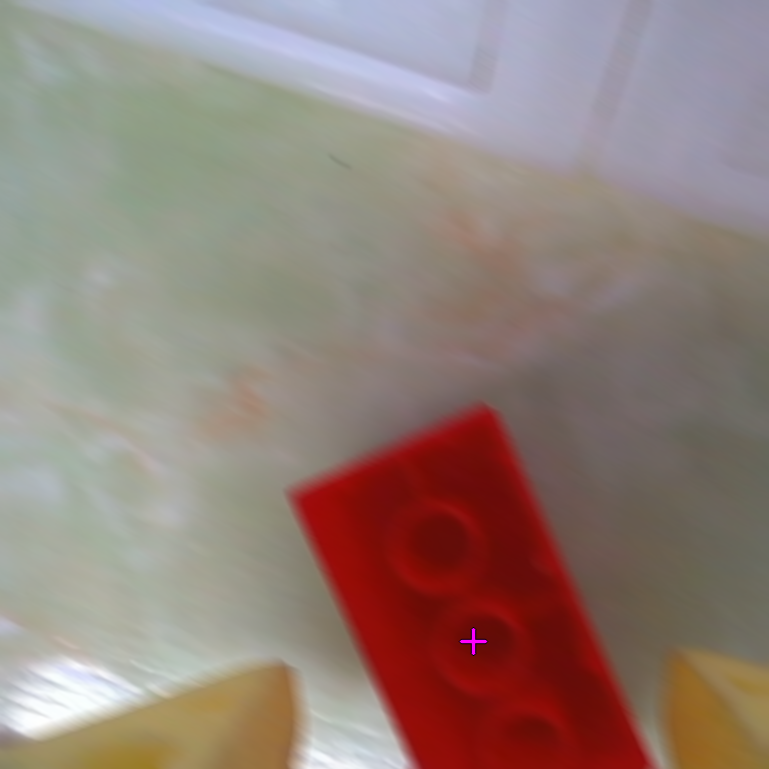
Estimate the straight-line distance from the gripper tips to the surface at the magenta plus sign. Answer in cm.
Approximately 0.8 centimetres.

